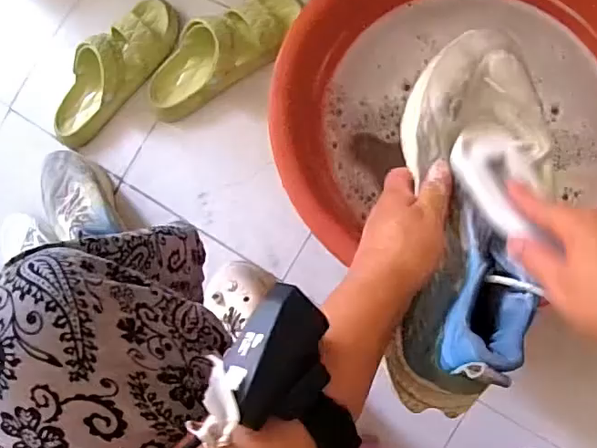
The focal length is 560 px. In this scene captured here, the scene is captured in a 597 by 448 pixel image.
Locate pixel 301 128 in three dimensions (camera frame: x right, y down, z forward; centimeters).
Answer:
(0.0, -11.0, 64.8)

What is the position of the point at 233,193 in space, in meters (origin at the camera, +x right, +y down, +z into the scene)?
(-0.092, -0.044, 0.787)

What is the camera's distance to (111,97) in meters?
0.799

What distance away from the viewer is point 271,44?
76.5 centimetres

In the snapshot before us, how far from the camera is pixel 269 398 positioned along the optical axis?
25.9 centimetres

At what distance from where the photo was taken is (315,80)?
65.9 centimetres

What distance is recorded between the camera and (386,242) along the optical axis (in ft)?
1.158

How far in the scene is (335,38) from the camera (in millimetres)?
655

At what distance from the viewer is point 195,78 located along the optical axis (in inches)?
31.23

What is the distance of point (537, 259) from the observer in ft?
1.018

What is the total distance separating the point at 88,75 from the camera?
82.7 cm
